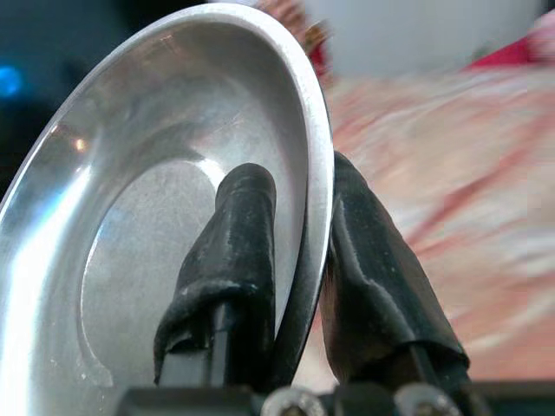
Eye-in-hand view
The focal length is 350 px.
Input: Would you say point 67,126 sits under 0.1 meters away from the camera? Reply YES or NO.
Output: NO
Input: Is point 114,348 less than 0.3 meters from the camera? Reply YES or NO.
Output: YES
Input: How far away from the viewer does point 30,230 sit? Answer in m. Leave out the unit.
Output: 0.181
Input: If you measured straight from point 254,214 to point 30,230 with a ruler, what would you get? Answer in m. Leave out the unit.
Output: 0.168
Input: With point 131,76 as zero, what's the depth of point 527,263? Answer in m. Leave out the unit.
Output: 0.059
